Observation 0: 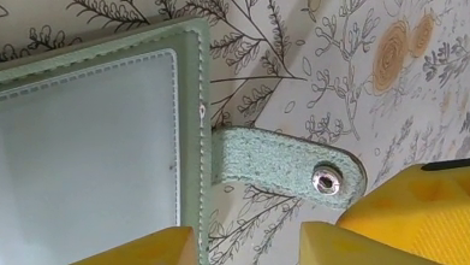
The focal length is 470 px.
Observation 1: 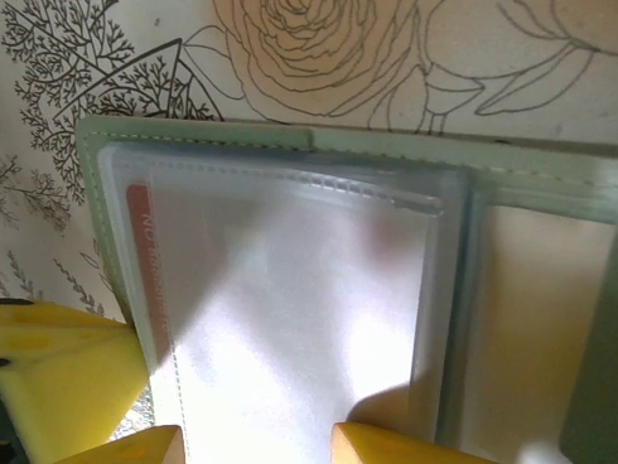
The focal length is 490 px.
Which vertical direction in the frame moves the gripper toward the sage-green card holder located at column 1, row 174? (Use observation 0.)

Up

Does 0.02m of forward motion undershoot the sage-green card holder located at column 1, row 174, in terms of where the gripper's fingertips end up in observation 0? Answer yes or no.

No

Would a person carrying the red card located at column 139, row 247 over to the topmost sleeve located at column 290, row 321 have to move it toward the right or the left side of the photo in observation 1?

Right

